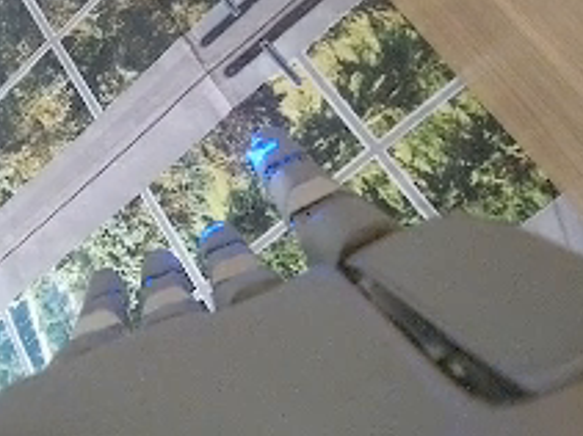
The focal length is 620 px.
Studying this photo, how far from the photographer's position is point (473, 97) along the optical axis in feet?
1.846

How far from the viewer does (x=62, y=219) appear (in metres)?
0.612

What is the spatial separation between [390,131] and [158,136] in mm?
219

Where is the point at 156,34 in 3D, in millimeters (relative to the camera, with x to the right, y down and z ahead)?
(-144, -179, 629)

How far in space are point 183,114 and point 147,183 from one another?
7.3 cm

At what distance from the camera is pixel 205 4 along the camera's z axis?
2.042 feet

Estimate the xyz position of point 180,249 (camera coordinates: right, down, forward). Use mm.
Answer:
(-108, 27, 582)

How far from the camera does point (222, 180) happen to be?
589 mm

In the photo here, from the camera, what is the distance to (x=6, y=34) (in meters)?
0.671

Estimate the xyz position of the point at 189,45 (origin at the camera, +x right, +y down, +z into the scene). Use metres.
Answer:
(-0.107, -0.163, 0.618)

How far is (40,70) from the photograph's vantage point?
2.141 feet

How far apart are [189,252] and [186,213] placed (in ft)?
0.113

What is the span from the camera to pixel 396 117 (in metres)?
0.569

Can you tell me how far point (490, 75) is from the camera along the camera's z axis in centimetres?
49.8

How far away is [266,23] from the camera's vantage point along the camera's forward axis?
1.987 ft

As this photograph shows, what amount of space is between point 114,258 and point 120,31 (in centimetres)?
22.8
